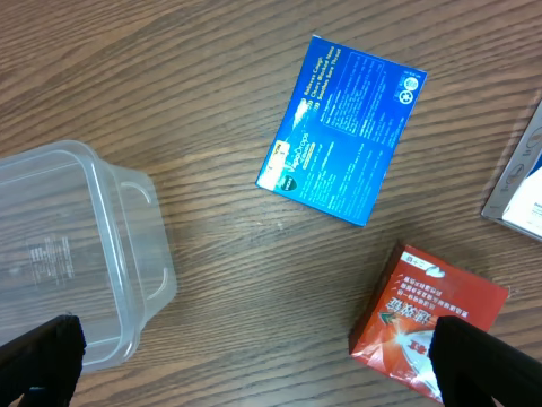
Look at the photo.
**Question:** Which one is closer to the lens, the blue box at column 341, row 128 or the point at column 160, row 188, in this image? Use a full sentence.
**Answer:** Of the point at column 160, row 188 and the blue box at column 341, row 128, the one nearer the lens is the blue box at column 341, row 128.

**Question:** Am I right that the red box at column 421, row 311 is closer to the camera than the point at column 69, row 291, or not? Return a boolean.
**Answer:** True

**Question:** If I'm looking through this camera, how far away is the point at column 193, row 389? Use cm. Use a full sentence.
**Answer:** In camera coordinates, the point at column 193, row 389 has a depth of 30.1 centimeters.

